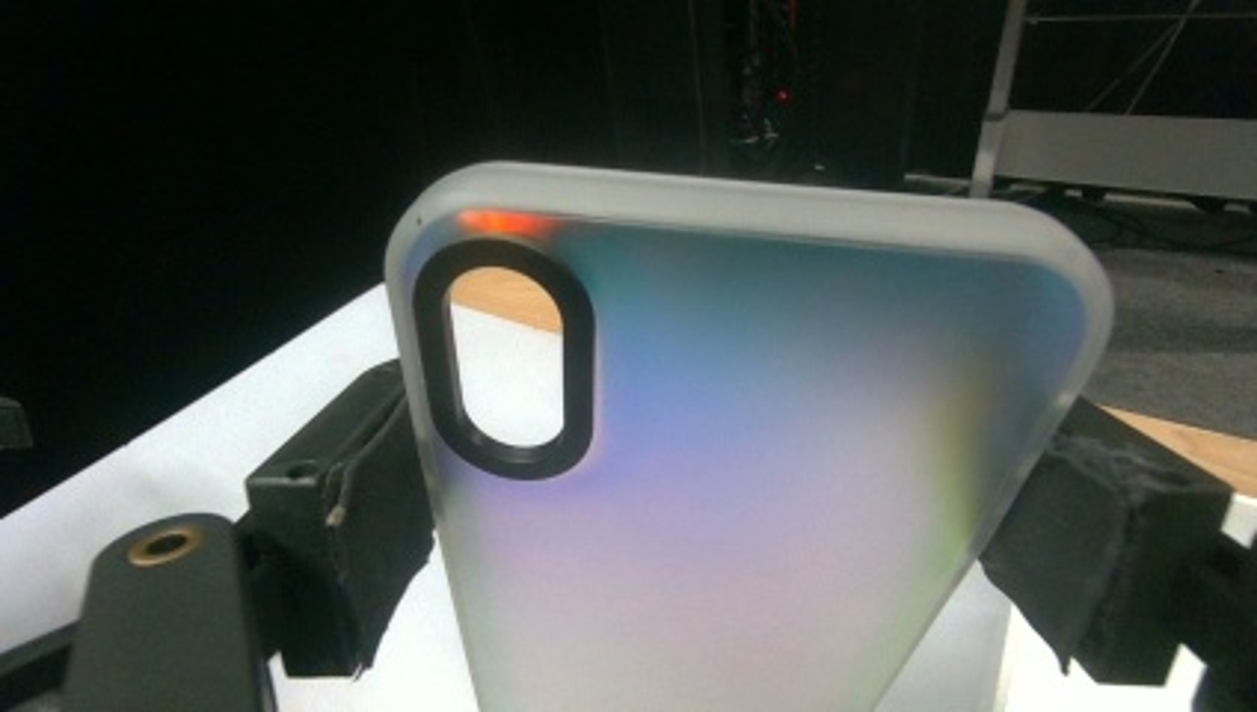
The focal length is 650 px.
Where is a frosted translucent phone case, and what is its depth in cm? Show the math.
Pixel: (772, 461)
Endpoints: (416, 437), (1050, 437)
Size in pixels = 1050 - 416 = 634 px
True size: about 6.9 cm
Distance = focal length * true size / size in pixels = 650 * 6.9 / 634 = 7.1 cm
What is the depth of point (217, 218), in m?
1.040
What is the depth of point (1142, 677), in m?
0.071
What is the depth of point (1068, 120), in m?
1.322
